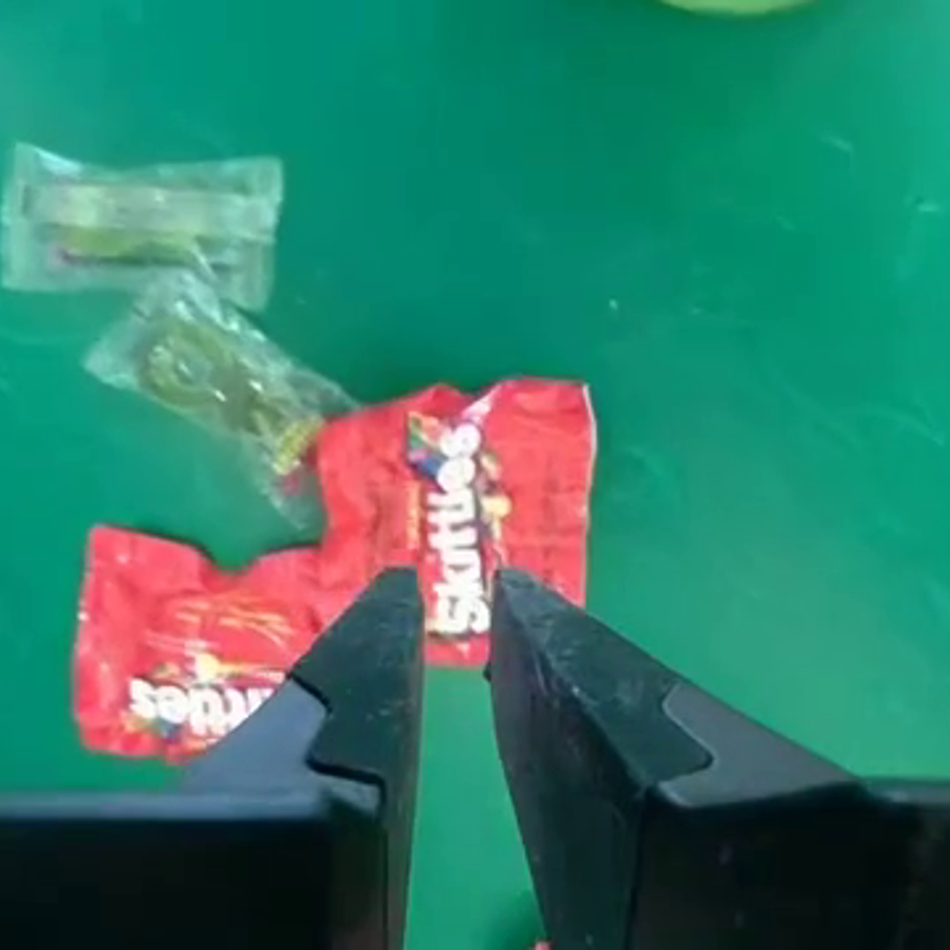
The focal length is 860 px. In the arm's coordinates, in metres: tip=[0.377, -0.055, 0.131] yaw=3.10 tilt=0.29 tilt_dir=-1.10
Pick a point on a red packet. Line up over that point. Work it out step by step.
Red packet: at (457, 473)
Spot straight below the gripper: (495, 490)
Offset right in the picture ≈ -0.010 m
Offset up in the picture ≈ 0.006 m
Picture right, in the arm's axes = (cos(yaw), sin(yaw)) = (cos(3.10), sin(3.10)) = (-0.999, 0.042)
Picture up, in the arm's axes = (-sin(yaw), cos(yaw)) = (-0.042, -0.999)
Move = offset right × picture right + offset up × picture up = -0.010 × (-0.999, 0.042) + 0.006 × (-0.042, -0.999) = (0.010, -0.006) m
New position = tip + move = (0.377, -0.055) + (0.010, -0.006) = (0.387, -0.061) m
Distance to move = √(0.010² + (-0.006)²) = 0.012 m
Already lined up (within 0.02 m)? 0.012 < 0.02, so yes
